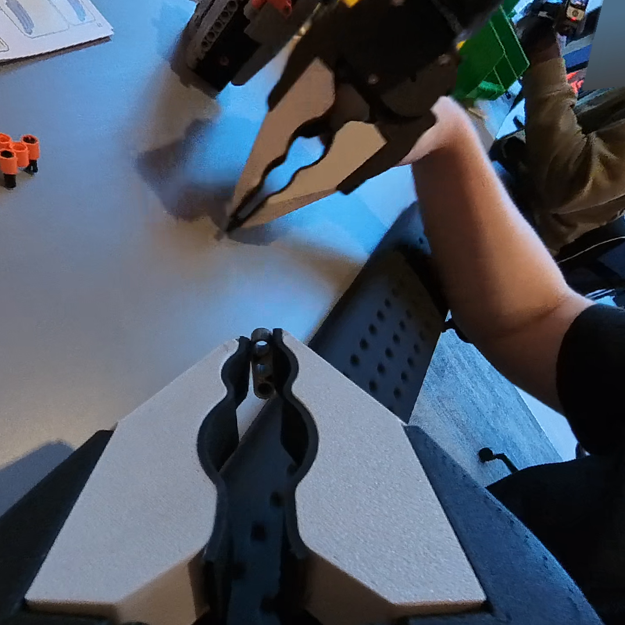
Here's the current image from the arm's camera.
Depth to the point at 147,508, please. 2.8 inches
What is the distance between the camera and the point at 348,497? 3.0 inches
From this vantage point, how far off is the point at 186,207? 11.9 inches
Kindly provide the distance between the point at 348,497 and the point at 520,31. 49.2 inches
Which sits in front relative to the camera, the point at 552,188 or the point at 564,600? The point at 564,600
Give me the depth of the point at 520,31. 43.4 inches
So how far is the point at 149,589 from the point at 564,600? 2.3 inches
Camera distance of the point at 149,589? 2.3 inches
